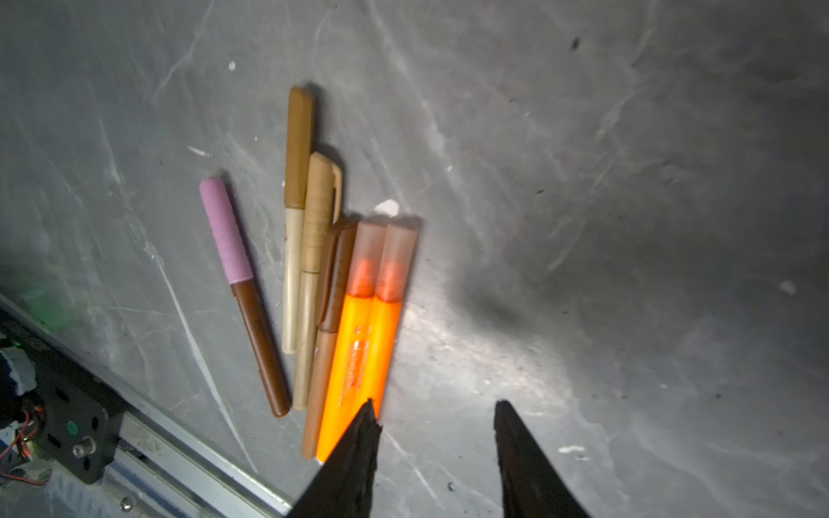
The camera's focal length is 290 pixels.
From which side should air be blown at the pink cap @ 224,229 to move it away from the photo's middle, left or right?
Right
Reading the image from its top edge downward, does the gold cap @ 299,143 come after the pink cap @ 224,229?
No
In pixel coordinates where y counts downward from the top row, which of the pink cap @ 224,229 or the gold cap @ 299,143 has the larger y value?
The pink cap
